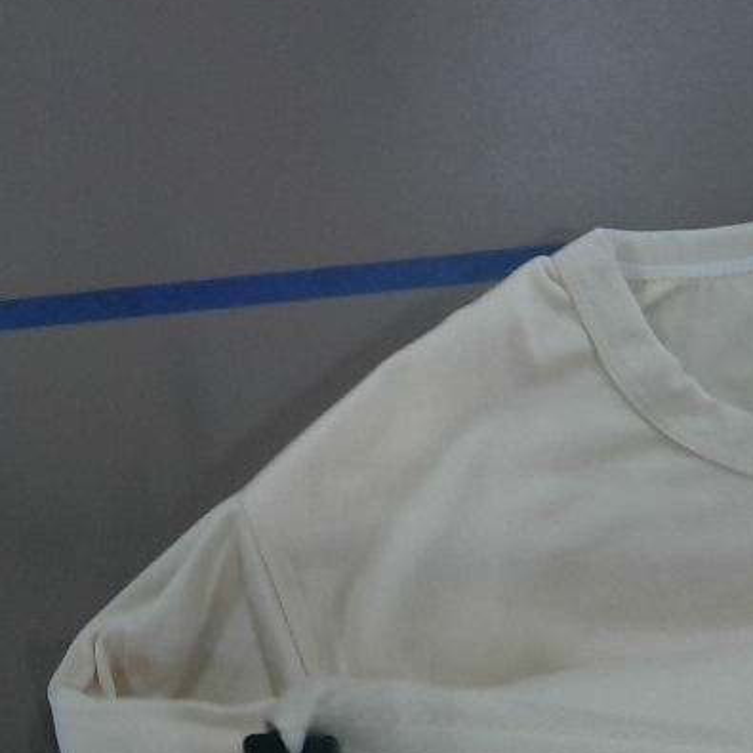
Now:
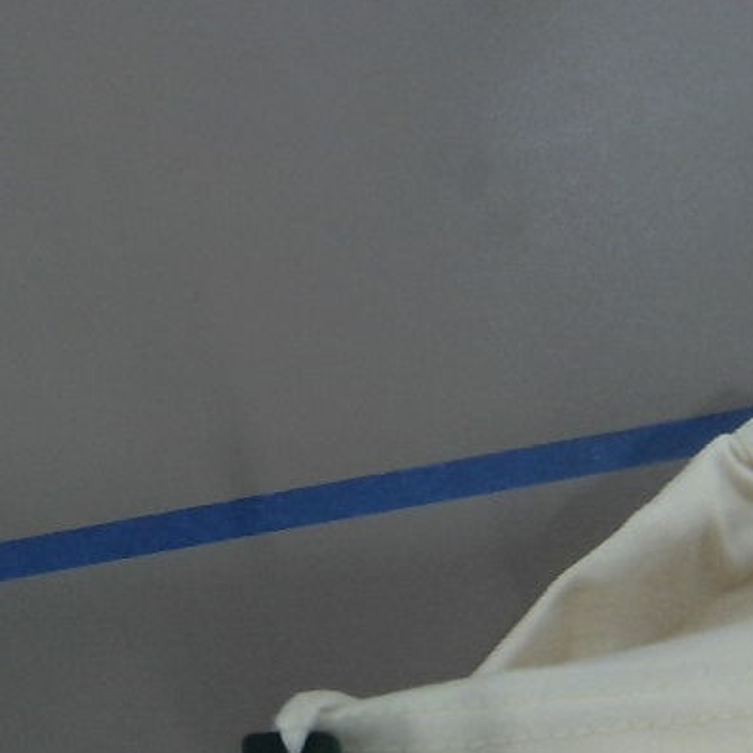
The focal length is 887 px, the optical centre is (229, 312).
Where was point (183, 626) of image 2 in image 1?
[80, 383]
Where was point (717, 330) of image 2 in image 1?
[556, 179]
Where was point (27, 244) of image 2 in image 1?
out of view
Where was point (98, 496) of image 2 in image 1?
[19, 276]
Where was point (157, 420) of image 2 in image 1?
[75, 219]
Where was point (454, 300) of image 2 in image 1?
[339, 138]
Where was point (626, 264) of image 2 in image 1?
[488, 119]
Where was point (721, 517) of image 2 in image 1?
[528, 321]
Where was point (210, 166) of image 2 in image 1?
[143, 12]
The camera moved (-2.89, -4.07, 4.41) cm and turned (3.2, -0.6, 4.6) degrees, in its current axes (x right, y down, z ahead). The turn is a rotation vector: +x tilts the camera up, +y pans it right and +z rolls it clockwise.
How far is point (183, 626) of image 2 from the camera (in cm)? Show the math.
In image 1: (80, 383)
Lens distortion: small
Corrected for the turn = (80, 383) rotated by (-3.2, 0.6, -4.6) degrees = (97, 444)
Parallax in y = 444 − 626 = -182 px
Pixels from centre = 444 − 312 = 132 px
Depth = (focal length × move down − pixels from centre × move ahead) / parallax = (887 × (-4.07) − 132 × 4.41) / (-182) = (-3610.09 − 582.12) / (-182) = -4192.21 / (-182) = 23.0 cm
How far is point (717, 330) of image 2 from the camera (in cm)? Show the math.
In image 1: (556, 179)
Lens distortion: small
Corrected for the turn = (556, 179) rotated by (-3.2, 0.6, -4.6) degrees = (554, 203)
Parallax in x = 554 − 717 = -163 px
Pixels from centre = 554 − 229 = 325 px
Depth = (focal length × move right − pixels from centre × move ahead) / parallax = (887 × (-2.89) − 325 × 4.41) / (-163) = (-2563.43 − 1433.25) / (-163) = -3996.68 / (-163) = 24.5 cm
